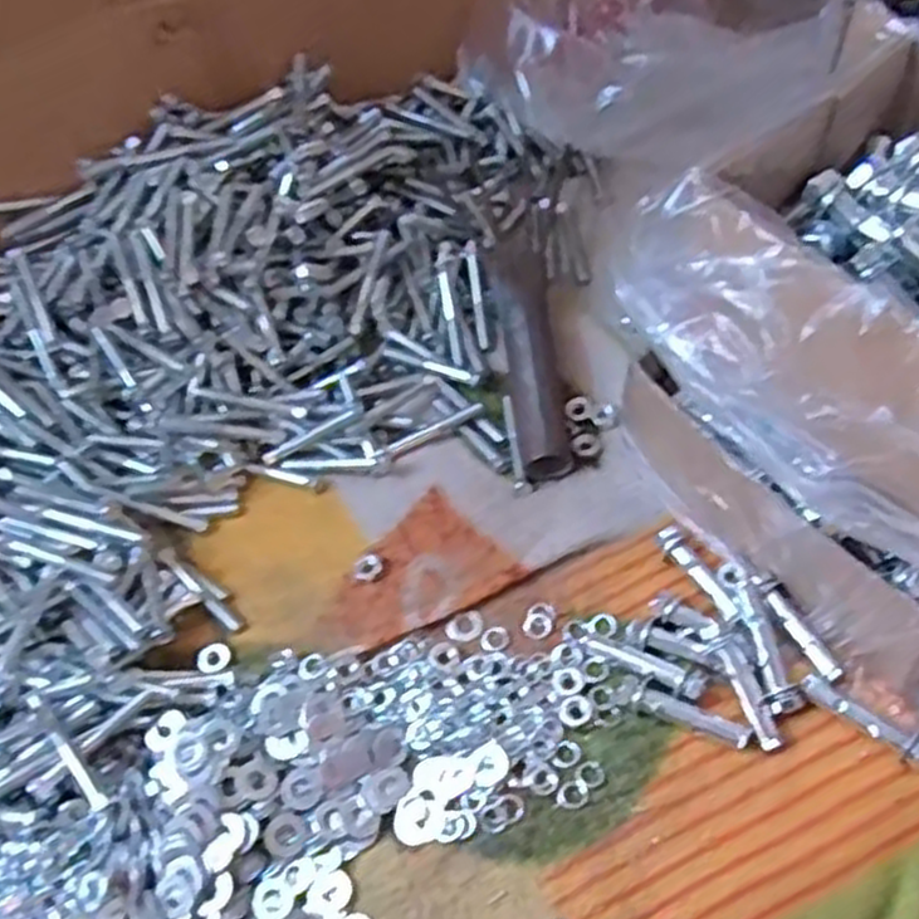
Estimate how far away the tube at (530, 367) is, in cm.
47.9
